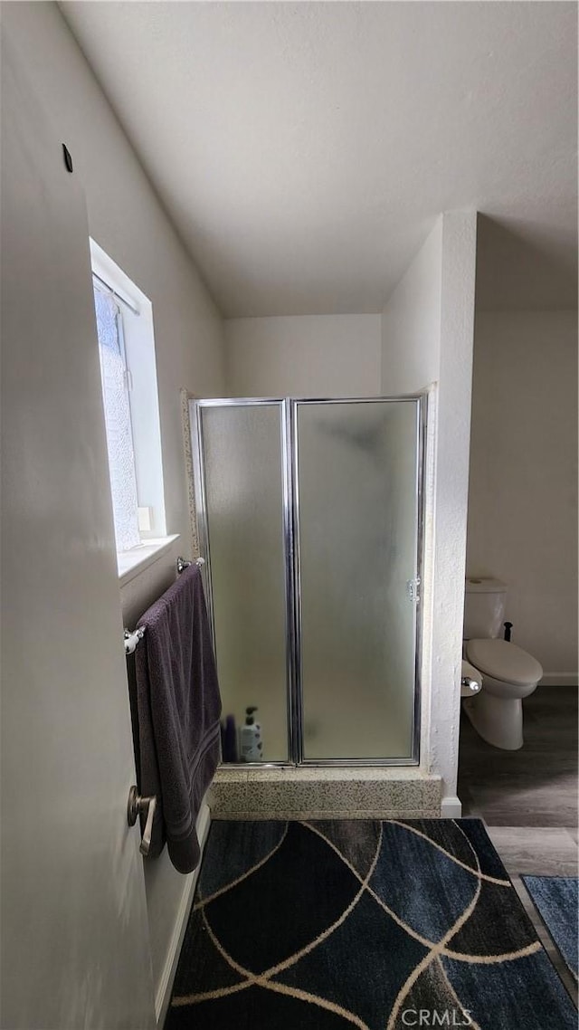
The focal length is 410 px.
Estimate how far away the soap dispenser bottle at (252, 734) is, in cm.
191.9
